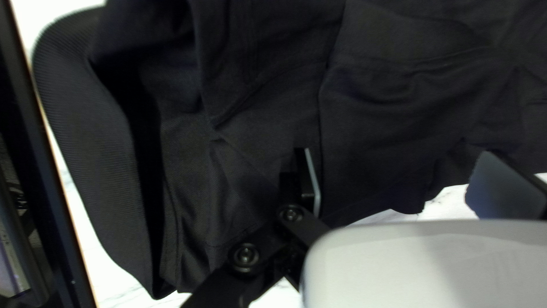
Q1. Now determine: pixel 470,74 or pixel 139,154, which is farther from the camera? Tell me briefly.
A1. Of pixel 470,74 and pixel 139,154, the one farther from the camera is pixel 470,74.

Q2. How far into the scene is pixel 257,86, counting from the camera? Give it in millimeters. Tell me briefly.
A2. From where the picture was taken, pixel 257,86 is about 163 millimetres away.

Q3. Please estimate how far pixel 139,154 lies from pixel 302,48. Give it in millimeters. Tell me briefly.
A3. The segment joining pixel 139,154 and pixel 302,48 has a length of 105 millimetres.

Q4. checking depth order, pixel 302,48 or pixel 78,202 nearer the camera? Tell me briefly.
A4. Of pixel 78,202 and pixel 302,48, the one nearer the lens is pixel 302,48.

